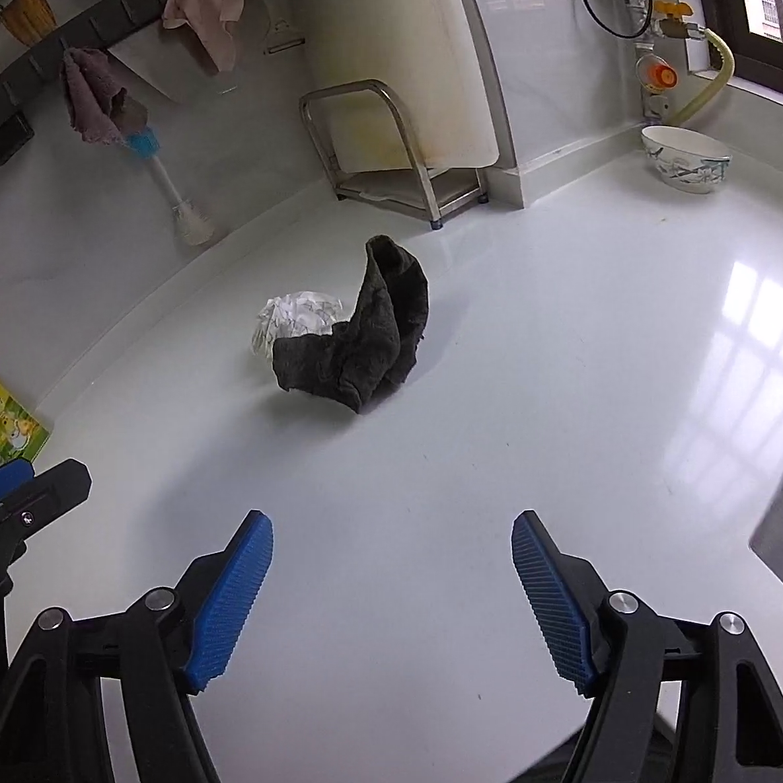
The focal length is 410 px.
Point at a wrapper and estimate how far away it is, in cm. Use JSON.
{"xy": [298, 317], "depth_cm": 28.6}
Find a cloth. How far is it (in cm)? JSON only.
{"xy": [371, 343], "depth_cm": 24.0}
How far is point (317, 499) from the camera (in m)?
0.240
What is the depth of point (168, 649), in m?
0.060
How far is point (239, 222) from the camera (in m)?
0.463
